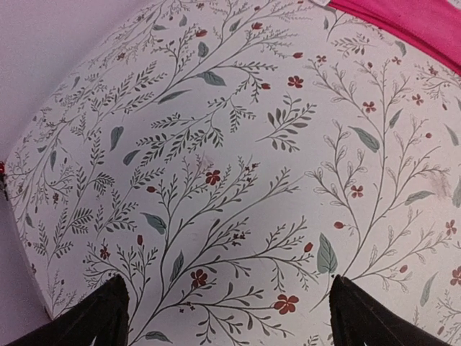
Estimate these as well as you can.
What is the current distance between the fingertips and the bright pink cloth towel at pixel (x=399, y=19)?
I estimate 13.5 in.
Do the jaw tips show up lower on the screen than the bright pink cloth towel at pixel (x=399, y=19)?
Yes.
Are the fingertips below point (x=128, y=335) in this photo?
No.
